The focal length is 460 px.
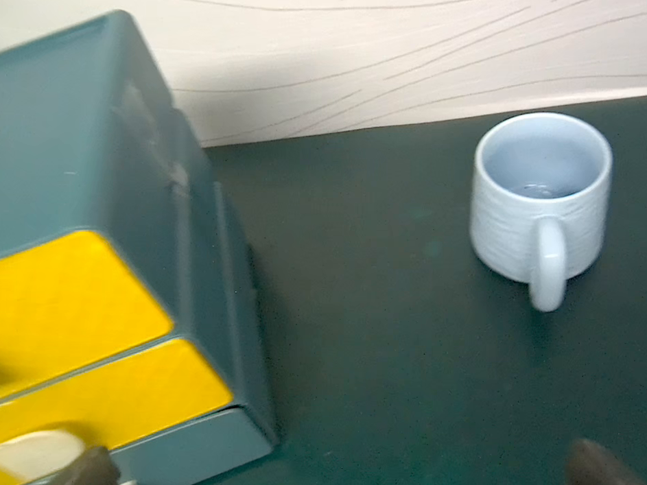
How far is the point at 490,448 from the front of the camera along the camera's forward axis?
31.1 centimetres

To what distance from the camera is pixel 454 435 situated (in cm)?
32.1

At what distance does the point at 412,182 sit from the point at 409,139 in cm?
7.0

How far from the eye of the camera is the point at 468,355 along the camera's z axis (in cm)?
35.1

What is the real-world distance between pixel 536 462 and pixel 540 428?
2.1cm

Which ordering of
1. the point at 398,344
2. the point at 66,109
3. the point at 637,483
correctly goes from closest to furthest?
the point at 637,483 → the point at 66,109 → the point at 398,344

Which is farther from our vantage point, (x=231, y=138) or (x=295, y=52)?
(x=231, y=138)

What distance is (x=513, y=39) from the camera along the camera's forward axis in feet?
1.473

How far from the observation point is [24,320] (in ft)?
0.656

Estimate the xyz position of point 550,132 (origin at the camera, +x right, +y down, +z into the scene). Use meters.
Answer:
(0.177, -0.081, 0.353)

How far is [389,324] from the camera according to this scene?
0.381 m

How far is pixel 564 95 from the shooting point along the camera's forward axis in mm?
478

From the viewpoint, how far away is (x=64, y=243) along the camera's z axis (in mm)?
181

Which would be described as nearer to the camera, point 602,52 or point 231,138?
point 602,52

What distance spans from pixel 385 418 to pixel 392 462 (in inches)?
1.11

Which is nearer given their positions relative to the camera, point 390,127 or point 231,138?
point 390,127

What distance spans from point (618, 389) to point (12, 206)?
36.8 centimetres

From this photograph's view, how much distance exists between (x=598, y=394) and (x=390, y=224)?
8.32 inches

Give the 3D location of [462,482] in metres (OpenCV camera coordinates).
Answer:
(0.089, 0.142, 0.303)

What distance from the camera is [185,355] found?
0.795 ft

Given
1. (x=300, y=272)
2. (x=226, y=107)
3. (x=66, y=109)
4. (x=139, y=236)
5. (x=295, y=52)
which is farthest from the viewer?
(x=226, y=107)

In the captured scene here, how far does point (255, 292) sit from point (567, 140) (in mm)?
287

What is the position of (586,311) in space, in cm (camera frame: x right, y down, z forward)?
(20.0, 4.8, 35.2)
